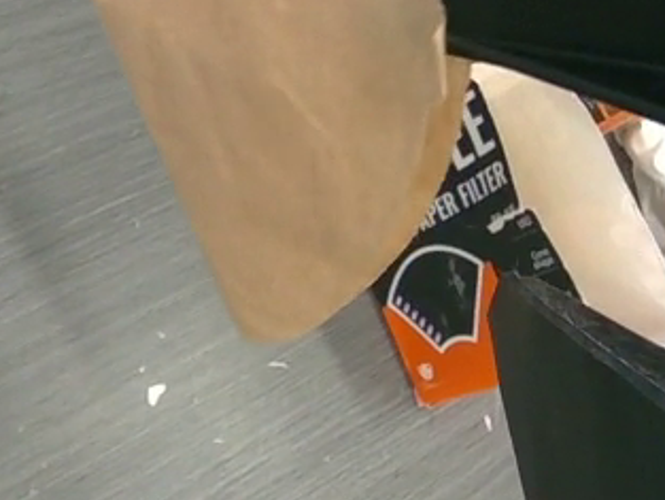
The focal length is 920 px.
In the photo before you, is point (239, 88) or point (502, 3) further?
point (239, 88)

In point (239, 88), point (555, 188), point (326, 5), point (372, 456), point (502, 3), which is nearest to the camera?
point (502, 3)

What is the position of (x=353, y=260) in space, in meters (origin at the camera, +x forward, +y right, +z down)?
(0.214, 0.004, 0.002)

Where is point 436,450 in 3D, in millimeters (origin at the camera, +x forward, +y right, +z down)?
(492, 52, 103)

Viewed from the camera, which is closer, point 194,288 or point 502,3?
point 502,3

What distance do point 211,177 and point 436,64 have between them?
7.8cm

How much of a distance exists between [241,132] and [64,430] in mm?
239

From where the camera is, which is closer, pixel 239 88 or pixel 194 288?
pixel 239 88

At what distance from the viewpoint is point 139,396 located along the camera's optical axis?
0.426m

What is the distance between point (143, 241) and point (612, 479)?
36.2cm

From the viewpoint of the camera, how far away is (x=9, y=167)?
16.68 inches

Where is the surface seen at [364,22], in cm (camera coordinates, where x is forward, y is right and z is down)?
(18.1, 0.6, -4.5)

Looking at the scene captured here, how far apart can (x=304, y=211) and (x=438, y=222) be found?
231 mm

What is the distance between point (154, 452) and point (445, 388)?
148mm

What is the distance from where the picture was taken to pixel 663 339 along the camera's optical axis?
406 mm

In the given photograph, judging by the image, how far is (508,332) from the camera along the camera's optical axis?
144 mm

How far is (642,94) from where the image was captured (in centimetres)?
15.8

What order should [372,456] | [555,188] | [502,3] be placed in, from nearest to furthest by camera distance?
[502,3]
[555,188]
[372,456]

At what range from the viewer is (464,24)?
172 mm

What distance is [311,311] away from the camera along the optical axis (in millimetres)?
234

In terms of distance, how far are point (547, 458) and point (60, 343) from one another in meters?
0.326

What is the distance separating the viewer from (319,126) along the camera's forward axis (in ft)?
0.658

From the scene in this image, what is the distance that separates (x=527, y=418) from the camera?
13.5cm
